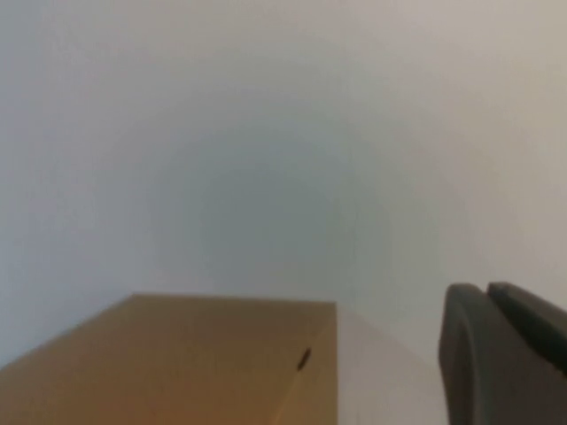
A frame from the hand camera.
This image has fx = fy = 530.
<question>what's the real distance the surface at (x=550, y=314) to the surface at (x=535, y=413)
Give it in cm. Return JSON.</question>
<answer>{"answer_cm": 3.6}</answer>
<question>how far away is the surface at (x=497, y=323) from the camera in this shot
Give it in cm. Return JSON.</question>
<answer>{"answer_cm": 9.4}</answer>
<question>Which has more distance from the camera: the surface at (x=555, y=403) or the surface at (x=510, y=318)? Return JSON.</question>
<answer>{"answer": "surface at (x=510, y=318)"}</answer>
<question>Distance from camera: which is greater, the surface at (x=550, y=314) or the surface at (x=505, y=386)? Return JSON.</question>
<answer>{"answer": "surface at (x=550, y=314)"}</answer>
<question>Give an estimate of the distance between the surface at (x=497, y=323) and the surface at (x=555, y=403). Give it in cm. Return JSON.</question>
<answer>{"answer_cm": 2.5}</answer>
<question>Range to the surface at (x=535, y=413) in cm? Return JSON.</question>
<answer>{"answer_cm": 6.7}</answer>
<question>For this image, determine the depth of the surface at (x=497, y=359). Give it in cm. Return JSON.</question>
<answer>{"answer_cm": 8.2}</answer>
<question>Judging from the image, how far is the surface at (x=510, y=318) from the surface at (x=505, y=386) in cm? Return JSON.</question>
<answer>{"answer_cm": 2.6}</answer>
